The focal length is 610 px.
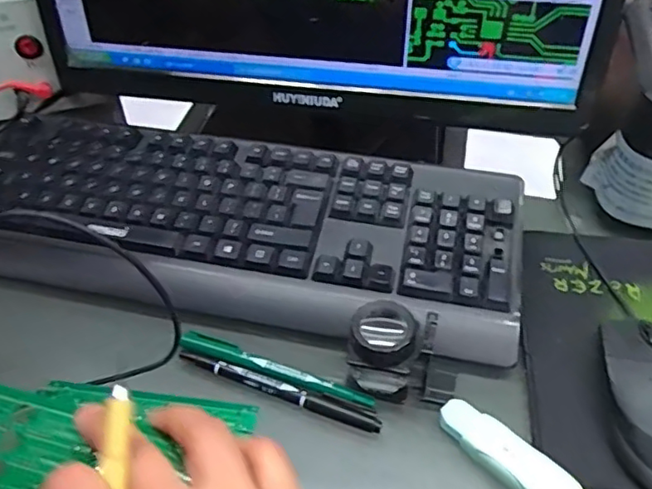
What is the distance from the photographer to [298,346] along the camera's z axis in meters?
0.416

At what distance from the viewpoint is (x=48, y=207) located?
469mm

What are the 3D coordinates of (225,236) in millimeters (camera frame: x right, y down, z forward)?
(-74, -6, 446)

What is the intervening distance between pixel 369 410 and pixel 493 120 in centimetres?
25.9

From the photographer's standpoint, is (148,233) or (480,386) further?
(148,233)

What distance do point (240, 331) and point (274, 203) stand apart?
0.337 feet

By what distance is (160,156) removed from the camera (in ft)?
1.648

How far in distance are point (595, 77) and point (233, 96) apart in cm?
28.2

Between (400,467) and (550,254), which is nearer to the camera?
(400,467)

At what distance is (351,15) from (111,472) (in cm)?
36.5

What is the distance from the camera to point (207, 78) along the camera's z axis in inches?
19.61

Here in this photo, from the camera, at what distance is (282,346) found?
0.418 meters

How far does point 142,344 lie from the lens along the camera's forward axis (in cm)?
43.3

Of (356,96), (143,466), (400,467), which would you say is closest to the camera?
(143,466)

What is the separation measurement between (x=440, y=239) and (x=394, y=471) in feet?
0.537

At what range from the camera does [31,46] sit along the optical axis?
0.535 m

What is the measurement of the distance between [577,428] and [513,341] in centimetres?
6.4

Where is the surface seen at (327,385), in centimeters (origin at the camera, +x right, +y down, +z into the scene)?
(0.1, 9.0, 38.8)

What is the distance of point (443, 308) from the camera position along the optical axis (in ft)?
1.336

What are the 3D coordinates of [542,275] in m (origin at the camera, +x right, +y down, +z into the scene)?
(0.162, 0.023, 0.453)

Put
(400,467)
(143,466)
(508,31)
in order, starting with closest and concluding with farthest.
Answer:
1. (143,466)
2. (400,467)
3. (508,31)

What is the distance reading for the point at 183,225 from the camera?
454 millimetres
